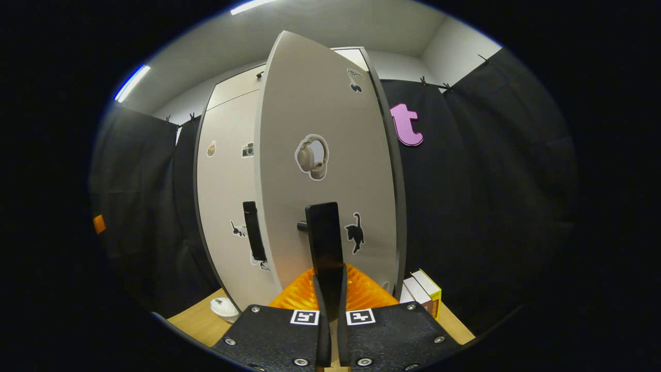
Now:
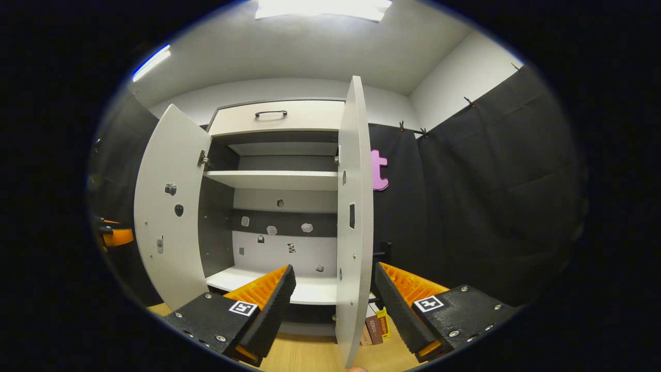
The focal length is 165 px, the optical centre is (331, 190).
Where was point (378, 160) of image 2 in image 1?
[406, 113]
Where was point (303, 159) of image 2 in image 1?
hidden
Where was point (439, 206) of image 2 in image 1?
[477, 164]
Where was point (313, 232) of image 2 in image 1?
hidden
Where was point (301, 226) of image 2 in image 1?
hidden
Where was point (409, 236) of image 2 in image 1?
[450, 198]
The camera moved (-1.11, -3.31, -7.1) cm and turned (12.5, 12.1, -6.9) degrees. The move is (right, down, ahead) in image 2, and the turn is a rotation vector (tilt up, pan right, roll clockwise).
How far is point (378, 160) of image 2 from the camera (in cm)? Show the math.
Match in image 1: (406, 113)
Lens distortion: too large to triangulate
Estimated depth: about 105.1 cm
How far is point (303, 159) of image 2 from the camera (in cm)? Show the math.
Match in image 1: hidden, so can't triangulate
Estimated depth: about 69.9 cm
